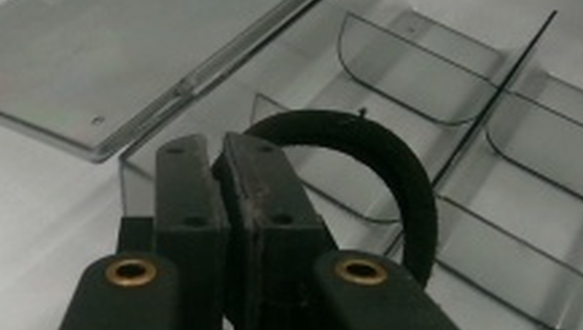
- the depth at the lid at pixel (151, 22), in cm? Roughly is fine.
= 24
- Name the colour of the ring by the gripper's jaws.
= Black
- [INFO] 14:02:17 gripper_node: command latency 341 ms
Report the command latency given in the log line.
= The command latency is 341 ms.
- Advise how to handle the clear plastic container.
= Grip it gently to avoid cracking
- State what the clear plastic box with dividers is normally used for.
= Sorting and storing small items
- Between the spot at (396, 33) and the spot at (503, 151), what's closest to the camera?
= spot at (503, 151)
